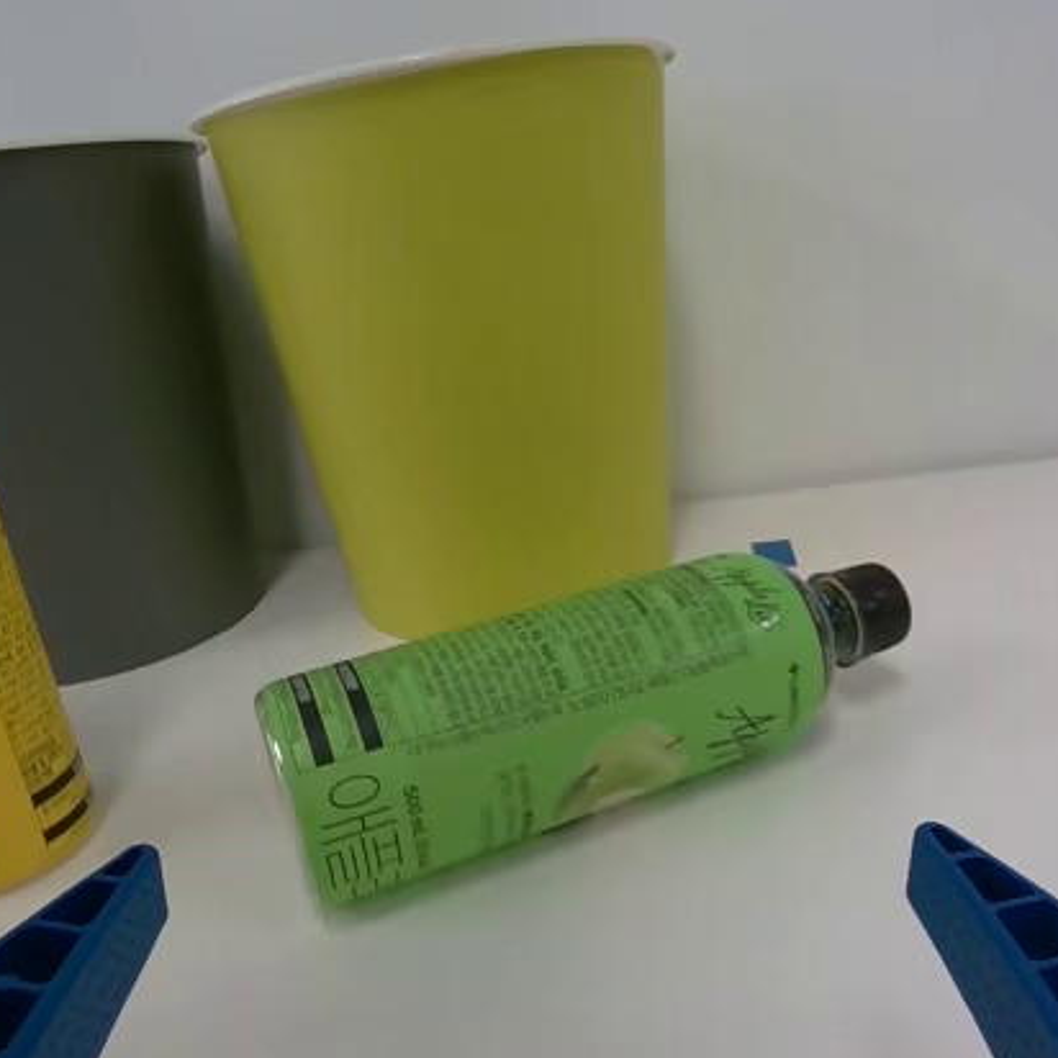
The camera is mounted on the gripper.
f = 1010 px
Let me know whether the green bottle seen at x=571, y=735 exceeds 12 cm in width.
no
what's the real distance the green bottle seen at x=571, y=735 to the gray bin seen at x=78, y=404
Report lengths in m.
~0.280 m
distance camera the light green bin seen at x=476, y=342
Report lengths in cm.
~39.1 cm
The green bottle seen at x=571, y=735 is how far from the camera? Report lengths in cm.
~27.3 cm
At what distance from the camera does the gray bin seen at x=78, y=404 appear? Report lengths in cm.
~42.6 cm
